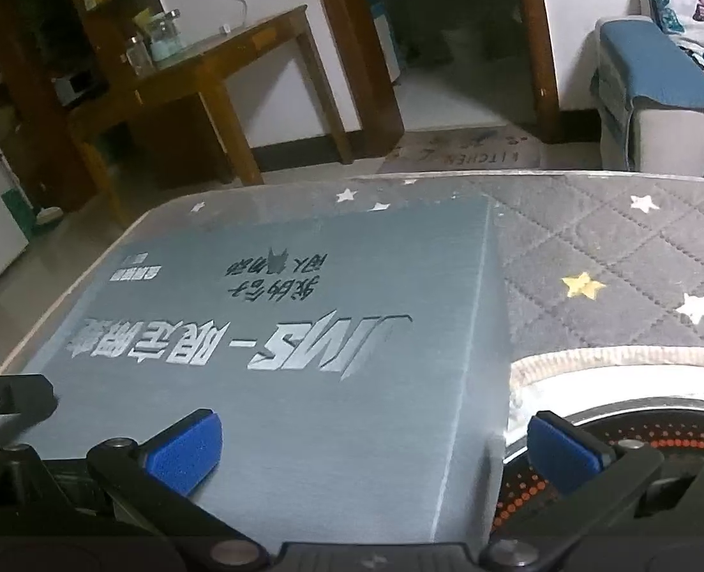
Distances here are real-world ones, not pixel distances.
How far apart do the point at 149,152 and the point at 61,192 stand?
120.6 centimetres

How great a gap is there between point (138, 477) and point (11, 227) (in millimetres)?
3725

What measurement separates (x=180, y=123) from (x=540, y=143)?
1809mm

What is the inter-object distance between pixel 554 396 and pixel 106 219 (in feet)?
9.897

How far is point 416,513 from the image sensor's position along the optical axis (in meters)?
0.123

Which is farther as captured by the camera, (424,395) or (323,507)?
(424,395)

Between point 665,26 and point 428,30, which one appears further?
point 428,30

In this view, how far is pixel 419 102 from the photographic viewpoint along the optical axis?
99.76 inches

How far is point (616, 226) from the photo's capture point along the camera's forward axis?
29.2cm

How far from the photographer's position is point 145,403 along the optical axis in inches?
7.74

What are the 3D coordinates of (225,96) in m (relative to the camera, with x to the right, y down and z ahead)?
(-0.383, -0.570, 1.313)

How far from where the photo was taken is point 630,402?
0.197 metres

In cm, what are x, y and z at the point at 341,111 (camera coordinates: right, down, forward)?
(-5.3, -78.4, 203.7)

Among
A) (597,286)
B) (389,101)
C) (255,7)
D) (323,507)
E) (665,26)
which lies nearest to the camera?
(323,507)

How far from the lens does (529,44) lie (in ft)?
5.088

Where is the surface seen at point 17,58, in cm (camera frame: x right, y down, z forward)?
(-239.2, -162.1, 245.4)

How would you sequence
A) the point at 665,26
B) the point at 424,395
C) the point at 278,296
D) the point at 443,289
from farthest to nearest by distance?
the point at 665,26 > the point at 278,296 > the point at 443,289 > the point at 424,395

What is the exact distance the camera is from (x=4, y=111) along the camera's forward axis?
9.045 feet

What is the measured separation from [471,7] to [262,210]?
3.001m

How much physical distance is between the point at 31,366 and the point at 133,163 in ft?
12.011

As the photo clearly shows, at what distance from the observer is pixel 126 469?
77 mm

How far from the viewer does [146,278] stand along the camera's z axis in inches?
11.36

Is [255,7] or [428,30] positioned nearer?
[255,7]
